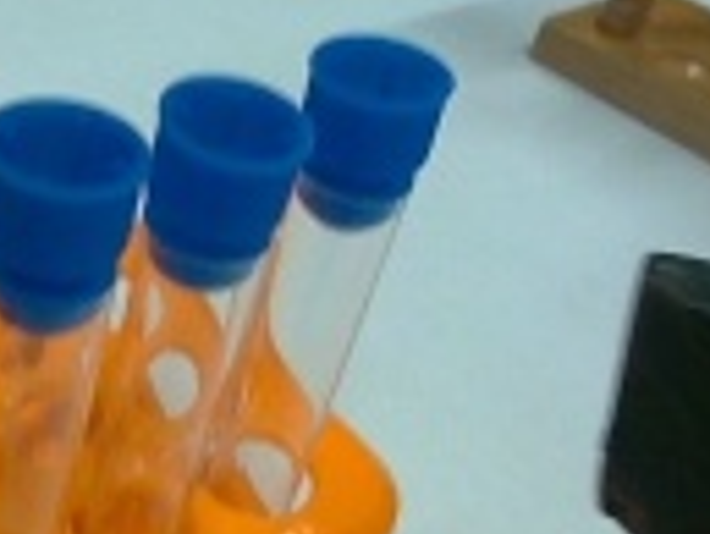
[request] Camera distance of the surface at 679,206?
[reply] 0.377 m, roughly.
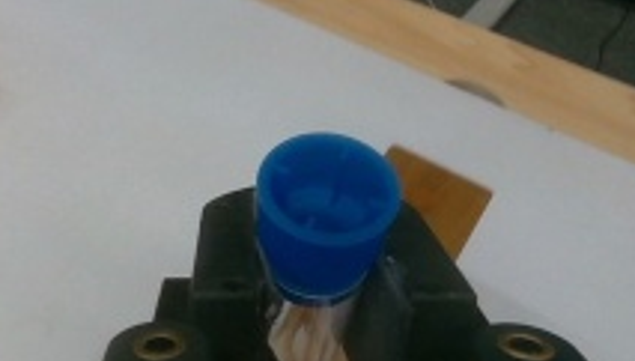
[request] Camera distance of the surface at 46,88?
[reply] 0.335 m, roughly.
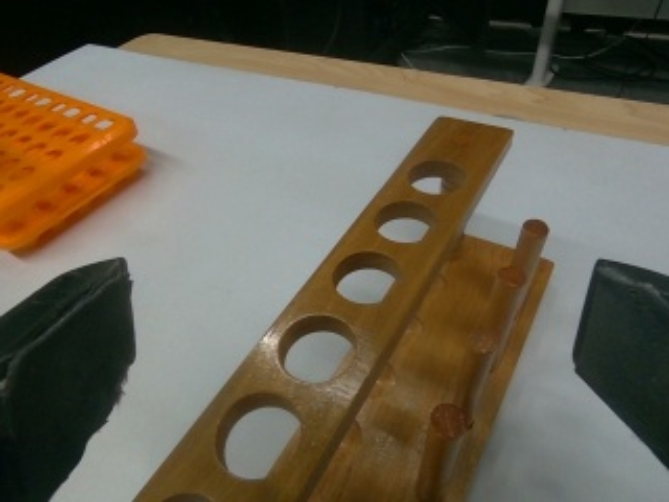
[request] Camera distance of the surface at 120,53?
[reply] 0.559 m, roughly.
